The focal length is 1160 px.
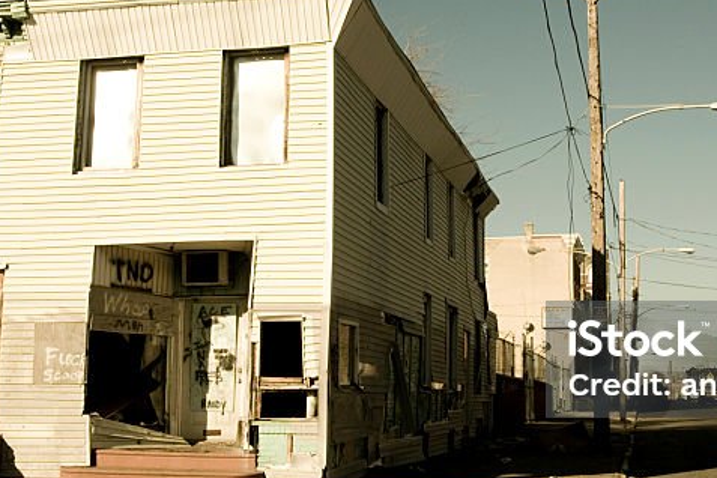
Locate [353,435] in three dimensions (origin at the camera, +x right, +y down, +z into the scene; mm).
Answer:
(-68, 3143, 18761)

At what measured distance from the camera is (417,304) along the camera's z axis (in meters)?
24.2

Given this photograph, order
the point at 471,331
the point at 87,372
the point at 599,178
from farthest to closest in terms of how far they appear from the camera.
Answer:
the point at 471,331 → the point at 599,178 → the point at 87,372

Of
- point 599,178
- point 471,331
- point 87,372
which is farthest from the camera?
point 471,331

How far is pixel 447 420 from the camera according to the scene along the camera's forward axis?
1067 inches

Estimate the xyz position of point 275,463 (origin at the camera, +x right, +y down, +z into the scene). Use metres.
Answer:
(-1.22, 3.31, 17.32)

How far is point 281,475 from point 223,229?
12.5 ft

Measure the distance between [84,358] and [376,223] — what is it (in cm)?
560

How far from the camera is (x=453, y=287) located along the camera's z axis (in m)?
29.1

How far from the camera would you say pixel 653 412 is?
63.6 m

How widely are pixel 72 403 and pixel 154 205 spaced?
10.8 feet

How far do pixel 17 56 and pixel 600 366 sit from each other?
1730cm

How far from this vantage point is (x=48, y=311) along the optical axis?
18.4 meters

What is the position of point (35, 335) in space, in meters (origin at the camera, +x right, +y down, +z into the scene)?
(-5.05, 1.51, 18.36)

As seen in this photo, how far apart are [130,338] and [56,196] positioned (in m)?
2.61

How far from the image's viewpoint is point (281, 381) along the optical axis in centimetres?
1745

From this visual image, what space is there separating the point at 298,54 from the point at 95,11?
3451 millimetres

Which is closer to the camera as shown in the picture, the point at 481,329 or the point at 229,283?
the point at 229,283

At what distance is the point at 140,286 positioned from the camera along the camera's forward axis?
752 inches

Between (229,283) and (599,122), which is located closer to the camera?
(229,283)

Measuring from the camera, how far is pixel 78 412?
1812 cm

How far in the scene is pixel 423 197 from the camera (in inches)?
1000
